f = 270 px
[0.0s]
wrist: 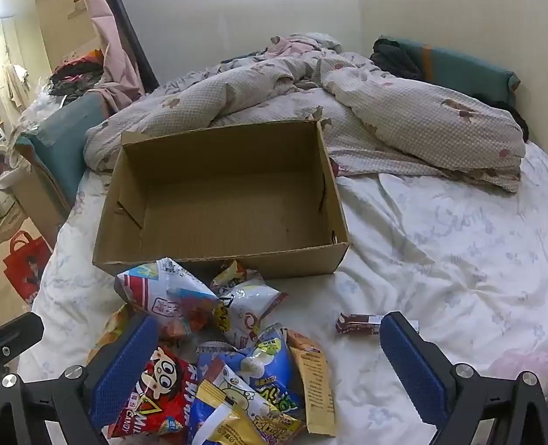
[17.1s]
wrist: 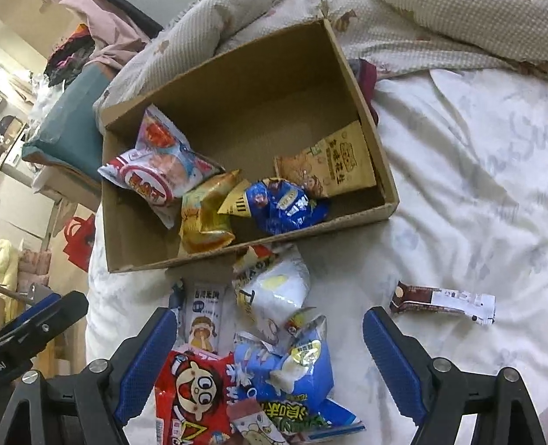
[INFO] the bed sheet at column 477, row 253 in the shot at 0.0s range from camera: 295 mm
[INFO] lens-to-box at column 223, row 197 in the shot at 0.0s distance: 407 mm
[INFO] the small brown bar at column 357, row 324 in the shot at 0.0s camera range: 252 mm
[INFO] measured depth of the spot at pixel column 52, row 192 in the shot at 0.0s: 519 mm
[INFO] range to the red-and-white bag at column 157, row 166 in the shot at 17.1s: 269 mm
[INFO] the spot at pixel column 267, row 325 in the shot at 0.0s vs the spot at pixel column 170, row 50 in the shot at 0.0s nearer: the spot at pixel column 267, row 325 in the shot at 0.0s
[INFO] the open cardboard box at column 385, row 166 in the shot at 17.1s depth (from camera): 168 mm
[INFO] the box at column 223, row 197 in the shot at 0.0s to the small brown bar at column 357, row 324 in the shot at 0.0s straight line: 266 mm
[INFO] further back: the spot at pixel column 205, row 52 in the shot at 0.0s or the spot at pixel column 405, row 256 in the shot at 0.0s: the spot at pixel column 205, row 52 in the shot at 0.0s
